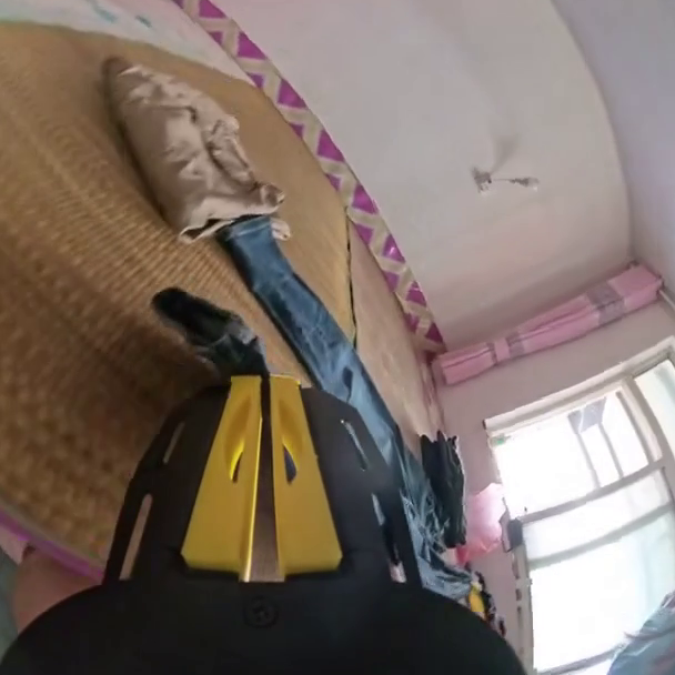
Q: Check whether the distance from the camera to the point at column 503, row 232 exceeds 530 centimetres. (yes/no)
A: No.
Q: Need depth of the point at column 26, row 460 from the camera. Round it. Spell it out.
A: Thirteen centimetres.
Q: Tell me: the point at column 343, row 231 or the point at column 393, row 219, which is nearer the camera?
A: The point at column 343, row 231.
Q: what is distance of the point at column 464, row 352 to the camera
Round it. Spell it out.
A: Two hundred seventy-six centimetres.
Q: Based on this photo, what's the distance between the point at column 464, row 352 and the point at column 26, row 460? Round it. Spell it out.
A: Two hundred ninety-seven centimetres.
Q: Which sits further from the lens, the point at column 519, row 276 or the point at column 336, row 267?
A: The point at column 519, row 276.
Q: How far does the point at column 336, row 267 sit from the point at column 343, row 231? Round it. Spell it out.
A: Sixty-six centimetres.
